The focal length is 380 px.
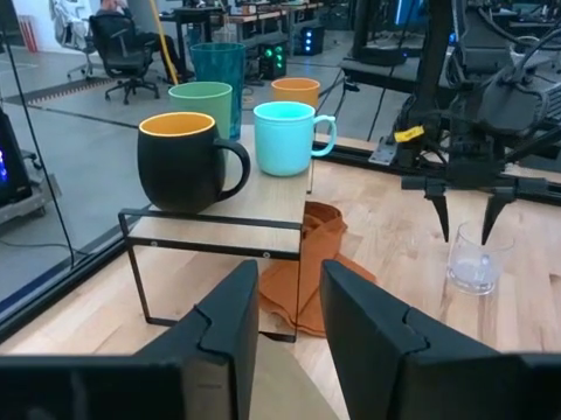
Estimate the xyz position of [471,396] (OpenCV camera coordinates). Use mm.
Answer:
(22, 22, 45)

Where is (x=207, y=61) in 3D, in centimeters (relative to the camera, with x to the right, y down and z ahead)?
(-11.6, -23.5, 59.2)

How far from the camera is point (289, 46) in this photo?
5227 mm

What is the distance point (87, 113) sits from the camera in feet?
13.129

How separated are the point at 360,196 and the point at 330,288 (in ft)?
2.440

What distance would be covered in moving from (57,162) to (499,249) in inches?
125.98

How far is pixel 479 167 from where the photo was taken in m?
0.503

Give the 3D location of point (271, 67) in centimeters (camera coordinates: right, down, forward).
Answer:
(-12.0, -182.6, 484.0)

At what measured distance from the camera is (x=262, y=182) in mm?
540

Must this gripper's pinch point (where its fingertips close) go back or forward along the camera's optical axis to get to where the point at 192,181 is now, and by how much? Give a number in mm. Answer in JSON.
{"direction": "forward", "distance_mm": 311}

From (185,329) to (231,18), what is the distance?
5180mm

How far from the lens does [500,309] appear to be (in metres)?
0.544

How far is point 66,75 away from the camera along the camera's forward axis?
4.628 m

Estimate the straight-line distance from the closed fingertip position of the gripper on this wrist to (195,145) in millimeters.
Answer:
325

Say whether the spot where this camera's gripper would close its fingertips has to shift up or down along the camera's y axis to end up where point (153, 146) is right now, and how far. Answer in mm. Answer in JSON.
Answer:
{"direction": "up", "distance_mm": 89}

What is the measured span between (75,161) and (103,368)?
3.383m

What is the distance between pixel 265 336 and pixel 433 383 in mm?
441

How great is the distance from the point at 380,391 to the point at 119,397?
0.050 metres

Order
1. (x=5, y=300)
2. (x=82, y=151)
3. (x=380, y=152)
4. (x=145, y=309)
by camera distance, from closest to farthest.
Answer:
1. (x=145, y=309)
2. (x=380, y=152)
3. (x=5, y=300)
4. (x=82, y=151)

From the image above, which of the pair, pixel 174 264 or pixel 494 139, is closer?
pixel 494 139

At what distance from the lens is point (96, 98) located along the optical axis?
4.546 meters

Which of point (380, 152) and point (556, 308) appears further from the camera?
point (380, 152)

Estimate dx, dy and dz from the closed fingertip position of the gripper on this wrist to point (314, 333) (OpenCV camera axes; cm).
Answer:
(4.1, 14.0, 38.3)

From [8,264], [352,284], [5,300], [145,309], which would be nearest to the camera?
[352,284]

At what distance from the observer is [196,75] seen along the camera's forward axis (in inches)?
24.17

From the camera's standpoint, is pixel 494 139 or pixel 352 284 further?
pixel 494 139

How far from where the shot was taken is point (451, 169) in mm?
530
